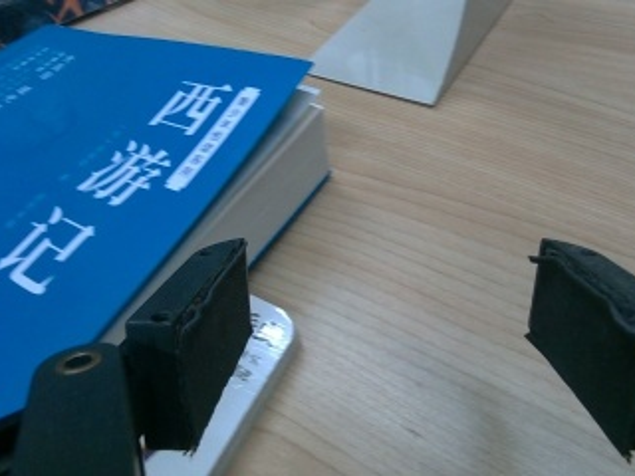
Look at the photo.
Prompt: What distance separates the spot at pixel (x=401, y=175) from the camera?
A) 8.7 centimetres
B) 19.0 centimetres
Response: B)

Prompt: In three-dimensional space, how far apart are the spot at pixel (x=4, y=254) and the thin pale book at (x=256, y=361)?
A) 1.8 centimetres
B) 8.0 centimetres
C) 16.7 centimetres
D) 3.8 centimetres
Response: B)

Prompt: Are the camera and the spot at pixel (x=179, y=445) separated by more than 5 centimetres?
A) Yes
B) No
Response: A)

Prompt: From where this photo was taken, how far away is the thin pale book at (x=256, y=361)?
A) 5.8 centimetres
B) 13.9 centimetres
C) 9.0 centimetres
Response: B)

Prompt: What's the camera's distance to the spot at pixel (x=189, y=294)?
A) 7.5 centimetres
B) 4.2 centimetres
Response: A)

Prompt: I'd like to know the distance between the spot at pixel (x=453, y=379) and the spot at pixel (x=179, y=445).
A) 5.1 centimetres
B) 9.3 centimetres
Response: B)

Prompt: Estimate the distance between the camera and the spot at pixel (x=262, y=135).
A) 8.9 centimetres
B) 14.0 centimetres
Response: B)

